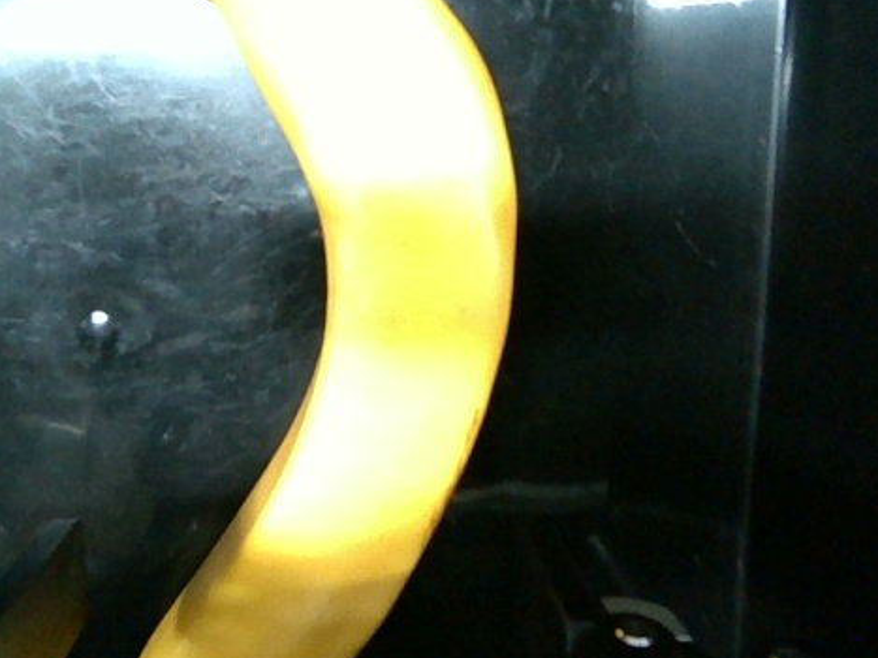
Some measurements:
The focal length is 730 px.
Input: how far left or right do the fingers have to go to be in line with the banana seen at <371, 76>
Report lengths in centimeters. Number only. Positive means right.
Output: +1.4
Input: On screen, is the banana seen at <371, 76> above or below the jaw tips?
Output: above
